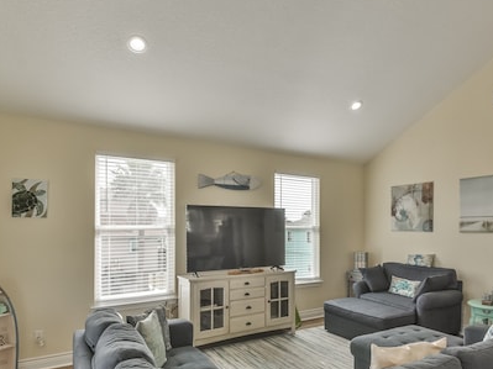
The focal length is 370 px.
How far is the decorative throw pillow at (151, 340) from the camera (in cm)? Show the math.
Endpoints: (142, 319), (165, 362)
True size ≈ 34.9 cm
Apparent size = √((165 - 142)² + (362 - 319)²) = 49 px
Depth = focal length · true size / apparent size = 370 · 34.9 / 49 = 263.5 cm
